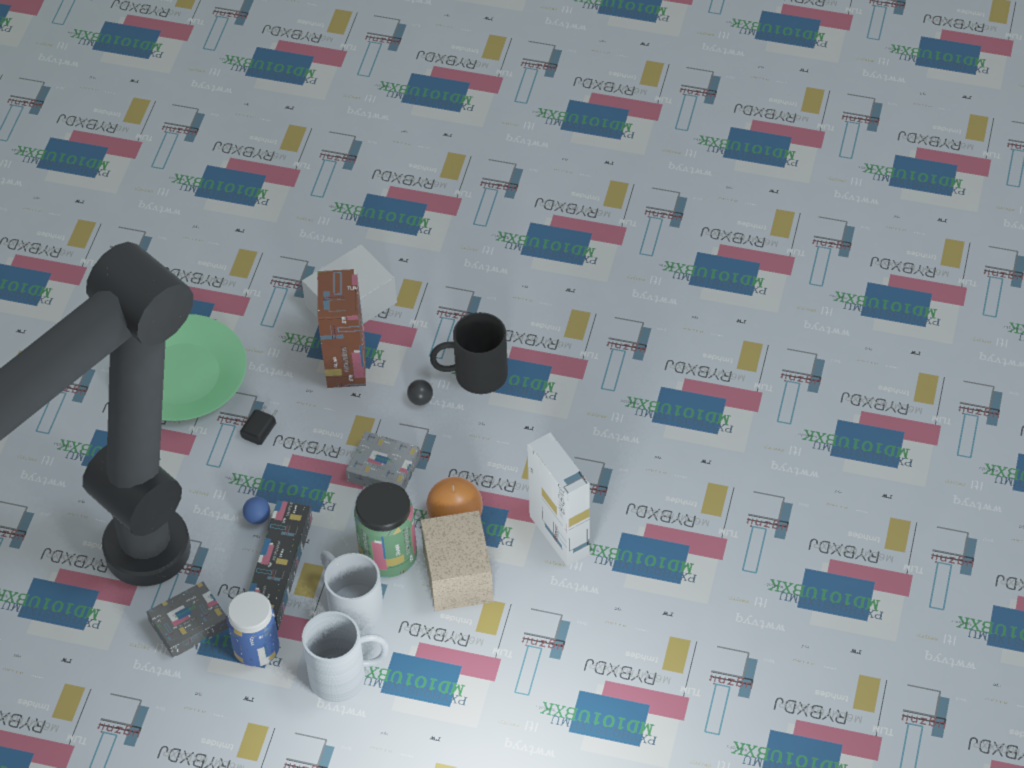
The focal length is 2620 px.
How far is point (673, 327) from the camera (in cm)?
396.0
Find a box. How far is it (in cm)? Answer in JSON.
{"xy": [281, 554], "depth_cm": 369.3}
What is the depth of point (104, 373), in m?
3.93
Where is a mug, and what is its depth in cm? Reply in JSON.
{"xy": [353, 587], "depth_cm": 369.4}
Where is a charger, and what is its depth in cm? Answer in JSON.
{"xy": [258, 426], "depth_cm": 384.1}
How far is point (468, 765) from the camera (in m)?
3.53
